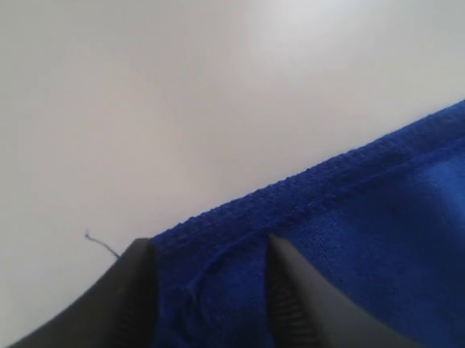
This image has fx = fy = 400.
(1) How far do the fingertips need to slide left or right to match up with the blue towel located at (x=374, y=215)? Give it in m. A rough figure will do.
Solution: 0.07m to the right
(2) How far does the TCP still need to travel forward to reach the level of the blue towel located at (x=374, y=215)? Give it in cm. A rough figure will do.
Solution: 4cm
